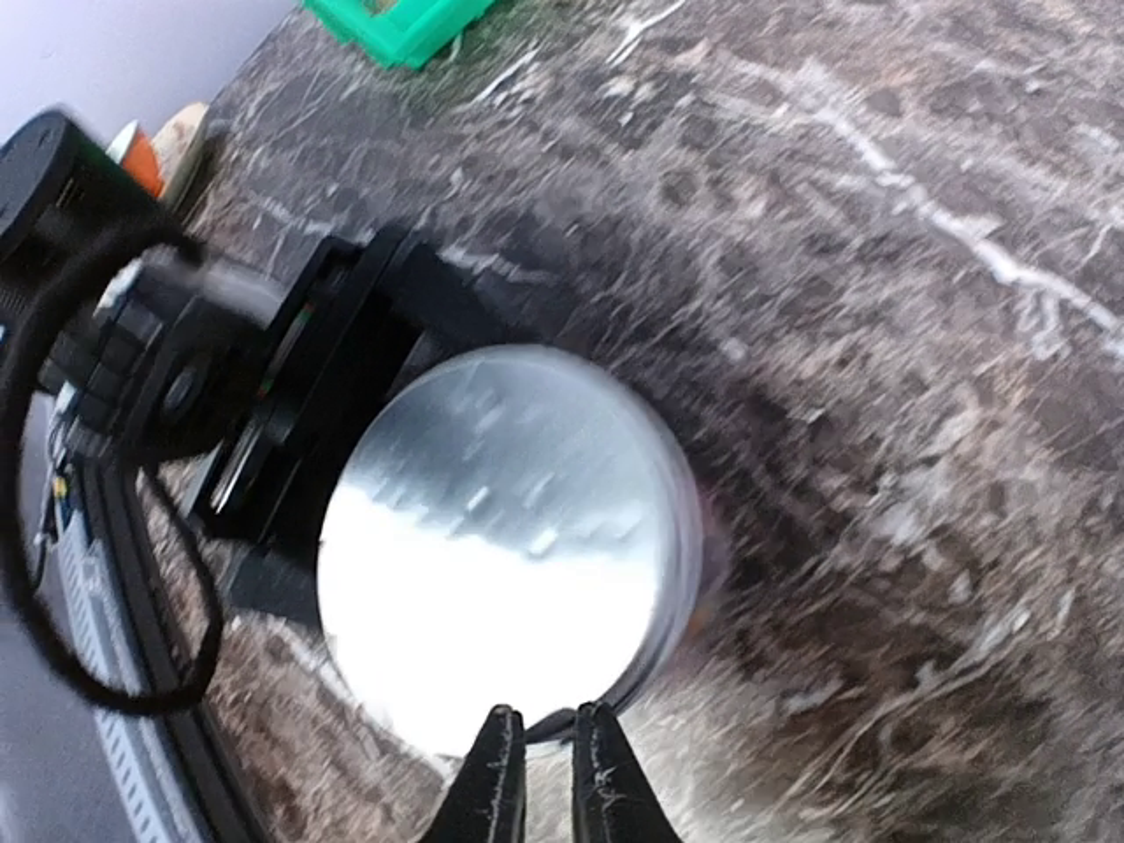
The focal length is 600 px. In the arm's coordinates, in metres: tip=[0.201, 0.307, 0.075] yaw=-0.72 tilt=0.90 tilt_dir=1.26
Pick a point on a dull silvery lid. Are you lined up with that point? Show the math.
Dull silvery lid: pixel (513, 536)
Going straight down, the gripper lands at: (547, 728)
Error right in the image ≈ -0.008 m
Error up in the image ≈ 0.035 m
Image right, in the arm's axes = (cos(yaw), sin(yaw)) = (cos(-0.72), sin(-0.72)) = (0.752, -0.659)
Image up, in the arm's axes = (-sin(yaw), cos(yaw)) = (0.659, 0.752)
Move = error right × image right + error up × image up = -0.008 × (0.752, -0.659) + 0.035 × (0.659, 0.752) = (0.017, 0.032) m
New position = tip + move = (0.201, 0.307) + (0.017, 0.032) = (0.218, 0.339) m
Length of the move = √(0.017² + 0.032²) = 0.036 m
Lined up (within 0.02 m)? 0.036 ≥ 0.02, so no
